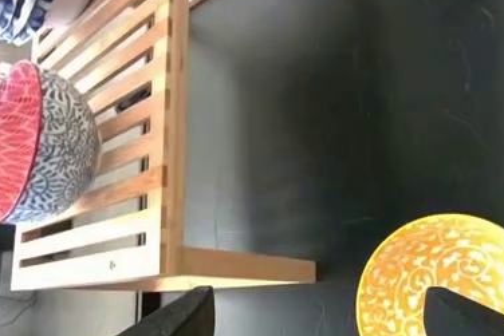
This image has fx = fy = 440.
the red bowl near (36, 131) left-right relation to gripper:
Left
gripper advance to level with the red bowl near (36, 131):
194 mm
the red bowl near (36, 131) vertical alignment error from the gripper axis, hand camera:
19 mm up
